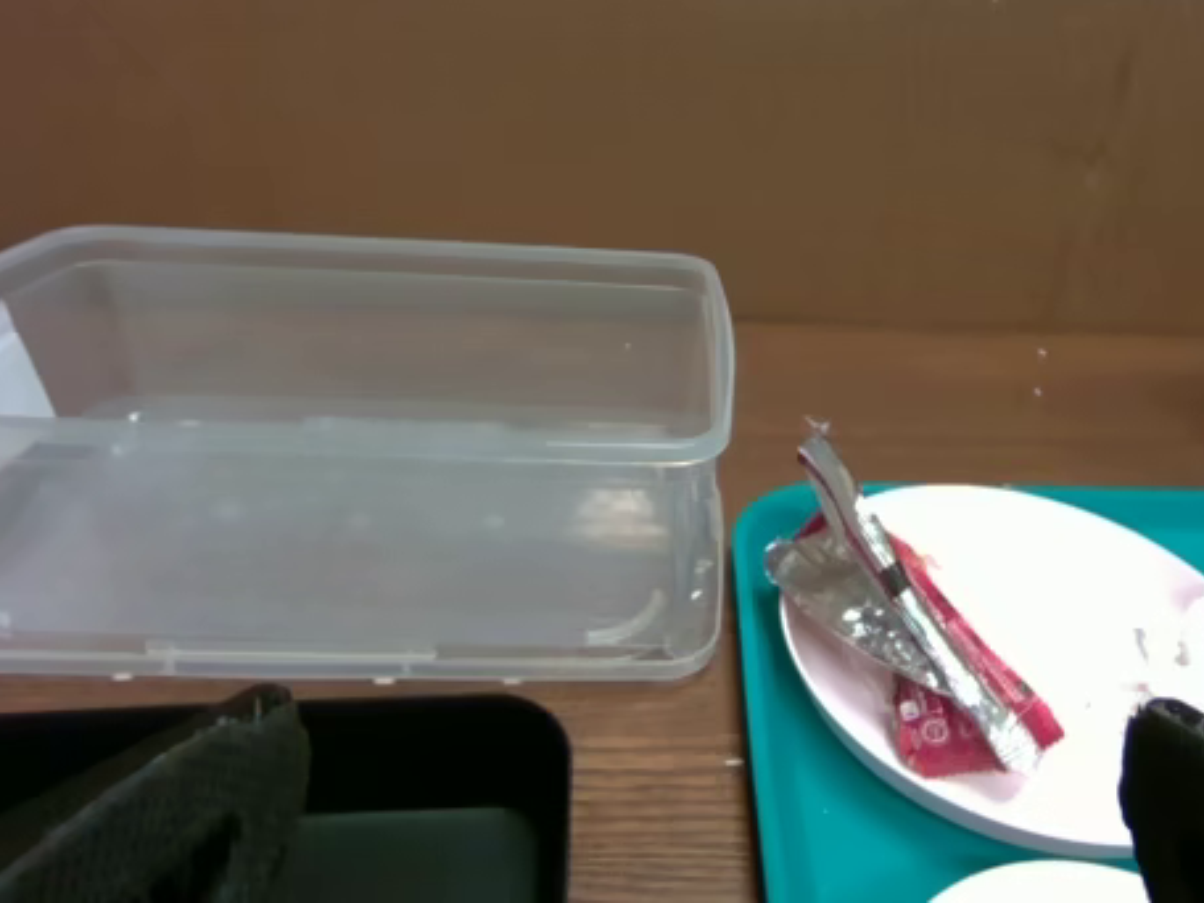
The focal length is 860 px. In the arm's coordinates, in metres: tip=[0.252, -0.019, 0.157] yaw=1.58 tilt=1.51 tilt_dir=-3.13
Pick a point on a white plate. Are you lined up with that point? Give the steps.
White plate: pixel (1052, 576)
Where the gripper would land if lowered straight down: below the image
Gap right in the image ≈ 0.157 m
Gap up in the image ≈ 0.228 m
Image right, in the arm's axes = (cos(yaw), sin(yaw)) = (cos(1.58), sin(1.58)) = (-0.009, 1.000)
Image up, in the arm's axes = (-sin(yaw), cos(yaw)) = (-1.000, -0.009)
Move = gap right * image right + gap up * image up = 0.157 * (-0.009, 1.000) + 0.228 * (-1.000, -0.009) = (-0.229, 0.155) m
New position = tip + move = (0.252, -0.019) + (-0.229, 0.155) = (0.023, 0.136) m
Length of the move = sqrt((-0.229)^2 + 0.155^2) = 0.277 m
Lined up (within 0.02 m)? 0.277 >= 0.02, so no
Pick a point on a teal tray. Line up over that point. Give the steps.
Teal tray: pixel (854, 846)
Where the gripper would land if lowered straight down: below the image
Gap right in the image ≈ 0.056 m
Gap up in the image ≈ 0.100 m
Image right, in the arm's axes = (cos(yaw), sin(yaw)) = (cos(1.58), sin(1.58)) = (-0.009, 1.000)
Image up, in the arm's axes = (-sin(yaw), cos(yaw)) = (-1.000, -0.009)
Move = gap right * image right + gap up * image up = 0.056 * (-0.009, 1.000) + 0.100 * (-1.000, -0.009) = (-0.101, 0.055) m
New position = tip + move = (0.252, -0.019) + (-0.101, 0.055) = (0.151, 0.036) m
Length of the move = sqrt((-0.101)^2 + 0.055^2) = 0.115 m
Lined up already (within 0.02 m)? 0.115 >= 0.02, so no
